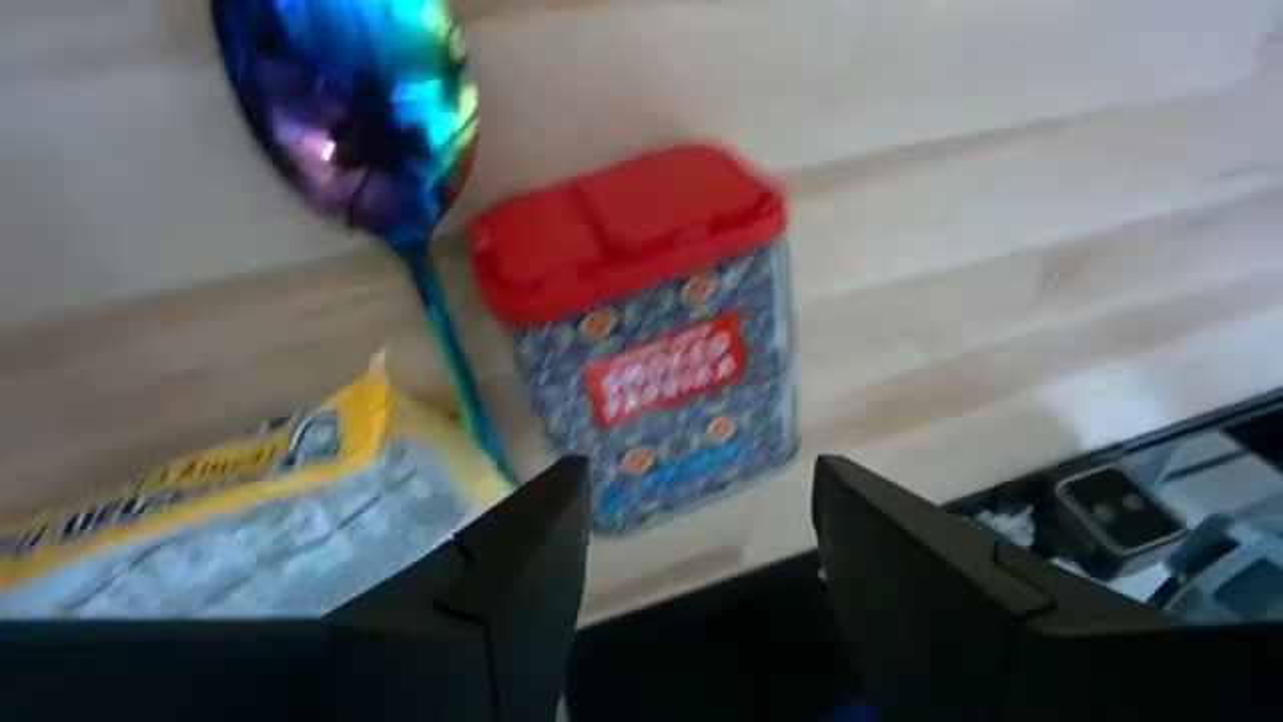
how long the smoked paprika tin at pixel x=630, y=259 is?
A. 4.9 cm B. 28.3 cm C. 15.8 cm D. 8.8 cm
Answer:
D
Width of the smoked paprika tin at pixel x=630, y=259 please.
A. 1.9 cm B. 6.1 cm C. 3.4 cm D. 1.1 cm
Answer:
B
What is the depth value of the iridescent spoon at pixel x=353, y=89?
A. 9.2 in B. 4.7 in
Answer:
B
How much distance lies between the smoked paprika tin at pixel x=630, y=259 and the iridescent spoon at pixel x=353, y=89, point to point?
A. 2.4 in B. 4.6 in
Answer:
A
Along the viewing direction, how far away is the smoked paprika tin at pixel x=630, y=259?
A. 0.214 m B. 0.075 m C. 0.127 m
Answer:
C
